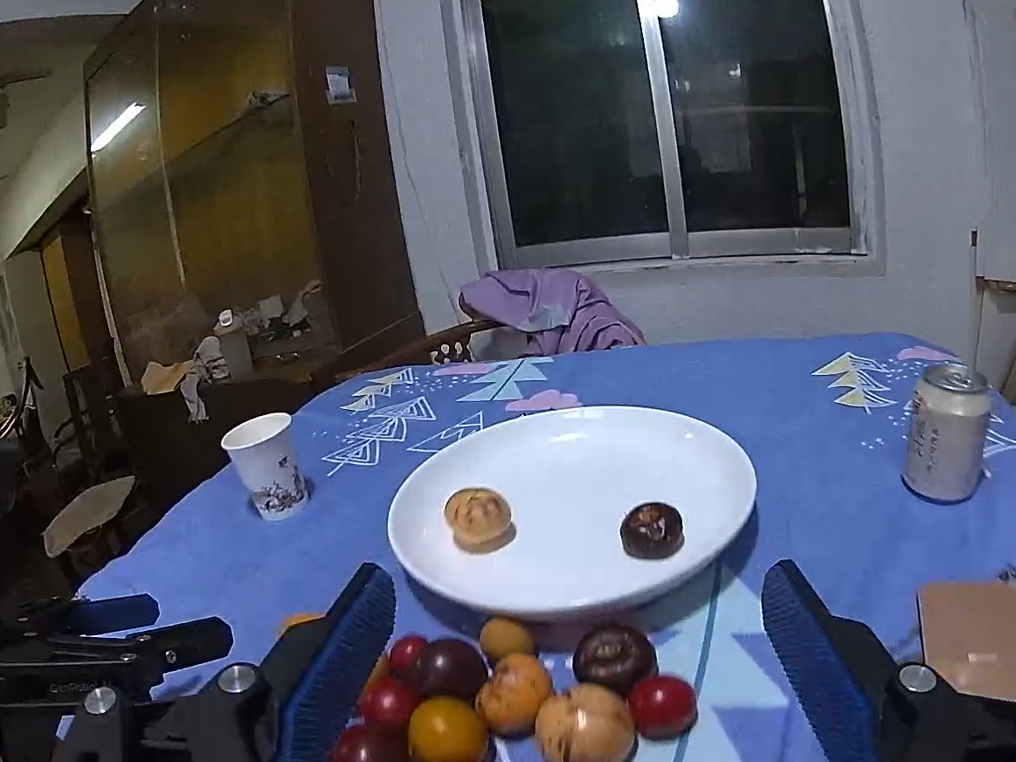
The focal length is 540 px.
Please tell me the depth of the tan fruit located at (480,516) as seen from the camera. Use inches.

14 inches

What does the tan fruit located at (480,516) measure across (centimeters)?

4 centimeters

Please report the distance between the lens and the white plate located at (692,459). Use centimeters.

42 centimeters

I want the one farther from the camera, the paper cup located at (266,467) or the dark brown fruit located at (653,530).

The paper cup

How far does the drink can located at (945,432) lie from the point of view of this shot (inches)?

12 inches

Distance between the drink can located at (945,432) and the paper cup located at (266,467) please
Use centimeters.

54 centimeters

